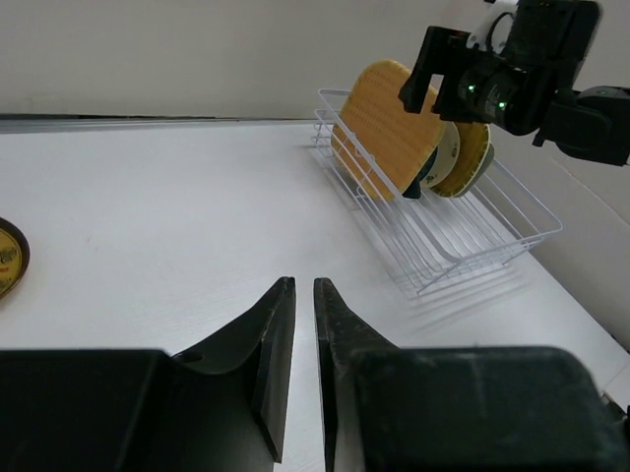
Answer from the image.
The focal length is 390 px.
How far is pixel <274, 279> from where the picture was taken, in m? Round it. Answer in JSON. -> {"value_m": 0.52}
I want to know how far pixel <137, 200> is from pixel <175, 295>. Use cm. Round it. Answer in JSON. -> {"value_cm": 17}
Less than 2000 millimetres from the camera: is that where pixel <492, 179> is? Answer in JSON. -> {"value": true}
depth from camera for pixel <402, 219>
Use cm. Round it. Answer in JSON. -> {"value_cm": 71}
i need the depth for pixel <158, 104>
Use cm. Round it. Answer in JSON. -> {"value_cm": 67}
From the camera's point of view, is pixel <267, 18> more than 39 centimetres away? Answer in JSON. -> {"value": true}
